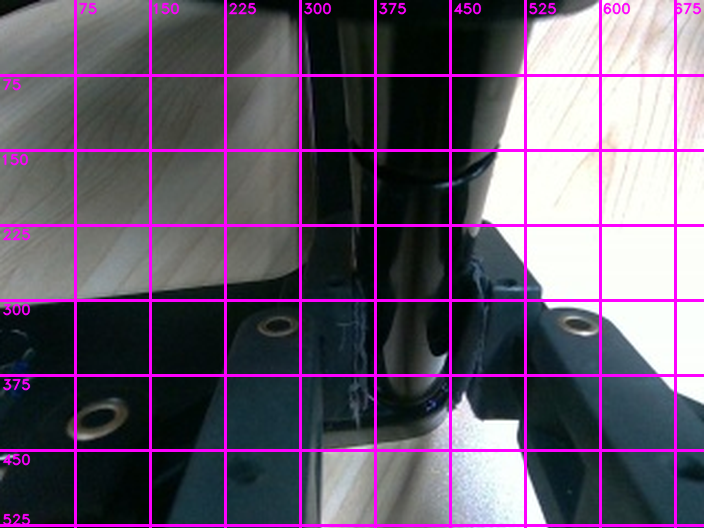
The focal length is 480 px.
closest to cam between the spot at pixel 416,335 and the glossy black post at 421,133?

glossy black post at 421,133

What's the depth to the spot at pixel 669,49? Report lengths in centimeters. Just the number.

18.2

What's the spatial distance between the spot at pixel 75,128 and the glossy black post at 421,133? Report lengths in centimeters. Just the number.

16.2

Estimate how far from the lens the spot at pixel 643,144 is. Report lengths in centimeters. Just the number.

15.6

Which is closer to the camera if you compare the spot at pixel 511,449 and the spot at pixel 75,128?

spot at pixel 511,449

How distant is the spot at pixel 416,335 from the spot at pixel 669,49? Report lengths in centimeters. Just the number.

18.0

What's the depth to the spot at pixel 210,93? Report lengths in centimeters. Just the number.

18.0

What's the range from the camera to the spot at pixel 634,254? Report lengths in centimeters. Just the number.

13.3

